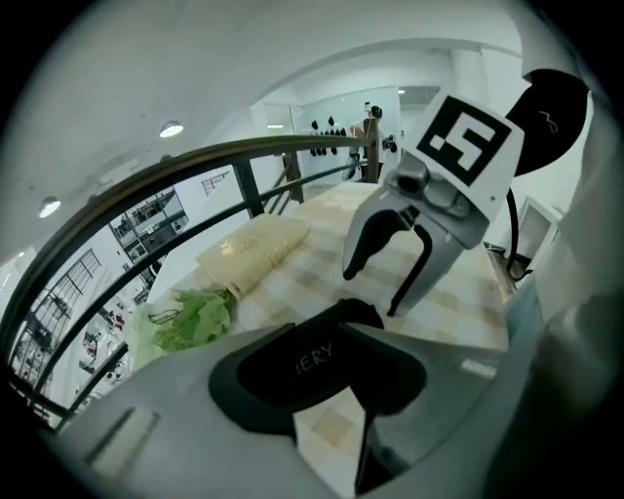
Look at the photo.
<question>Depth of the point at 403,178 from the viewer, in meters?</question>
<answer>about 0.100 meters</answer>
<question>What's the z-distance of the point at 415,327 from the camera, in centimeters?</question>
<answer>about 14.9 centimeters</answer>
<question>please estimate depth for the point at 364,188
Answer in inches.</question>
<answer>about 25.9 inches</answer>
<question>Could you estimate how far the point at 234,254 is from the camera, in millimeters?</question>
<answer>about 253 millimeters</answer>
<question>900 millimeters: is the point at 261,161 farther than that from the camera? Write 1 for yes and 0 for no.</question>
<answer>1</answer>
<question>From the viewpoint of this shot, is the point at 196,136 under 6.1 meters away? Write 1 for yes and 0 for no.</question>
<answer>1</answer>
